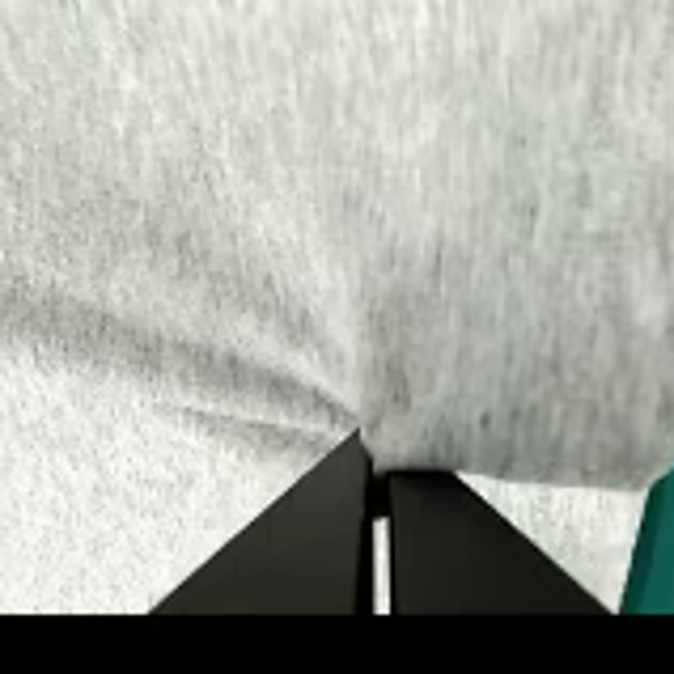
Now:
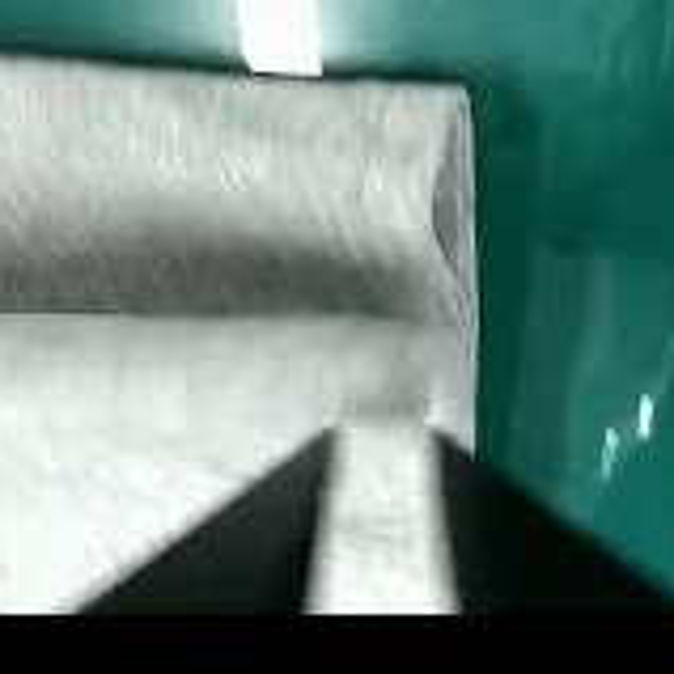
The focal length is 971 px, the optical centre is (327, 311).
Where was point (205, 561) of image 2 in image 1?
on the gripper
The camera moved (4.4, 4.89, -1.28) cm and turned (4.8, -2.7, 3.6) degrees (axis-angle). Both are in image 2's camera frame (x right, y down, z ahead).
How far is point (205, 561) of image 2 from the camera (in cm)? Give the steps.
In image 1: it moves with the camera, so can't triangulate
Depth ≈ 11.5 cm
